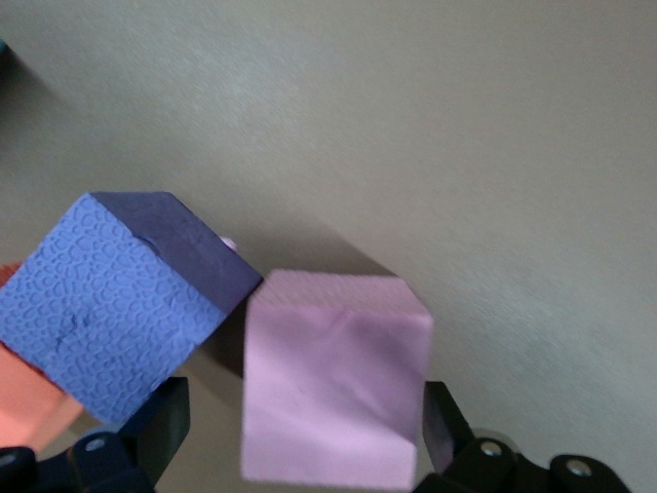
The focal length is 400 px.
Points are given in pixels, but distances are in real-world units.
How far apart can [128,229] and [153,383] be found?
52 mm

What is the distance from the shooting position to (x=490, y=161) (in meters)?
0.180

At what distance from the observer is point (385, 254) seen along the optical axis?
18.7 cm

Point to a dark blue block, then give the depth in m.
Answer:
(114, 303), 0.128 m

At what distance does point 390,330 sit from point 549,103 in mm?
130

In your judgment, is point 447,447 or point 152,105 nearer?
point 447,447

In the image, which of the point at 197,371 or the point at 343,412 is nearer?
the point at 343,412

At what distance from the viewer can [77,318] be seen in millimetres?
129

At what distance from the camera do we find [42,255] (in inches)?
4.94

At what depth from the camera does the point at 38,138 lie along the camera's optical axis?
0.588ft

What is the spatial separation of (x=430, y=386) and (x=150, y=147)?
0.156m

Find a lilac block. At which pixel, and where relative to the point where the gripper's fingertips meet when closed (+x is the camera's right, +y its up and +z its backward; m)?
[335,384], offset (0.011, 0.018, 0.033)

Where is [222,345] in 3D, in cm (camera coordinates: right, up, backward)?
(-5.3, -4.6, -19.4)

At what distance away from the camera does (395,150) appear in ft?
0.589

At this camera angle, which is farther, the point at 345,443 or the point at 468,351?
the point at 468,351

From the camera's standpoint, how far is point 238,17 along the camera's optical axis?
17.1 centimetres

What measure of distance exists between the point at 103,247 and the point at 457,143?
148 mm

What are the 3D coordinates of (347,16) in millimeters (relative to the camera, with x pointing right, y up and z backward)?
(7, 101, -171)

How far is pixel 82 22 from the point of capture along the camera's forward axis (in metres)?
0.172
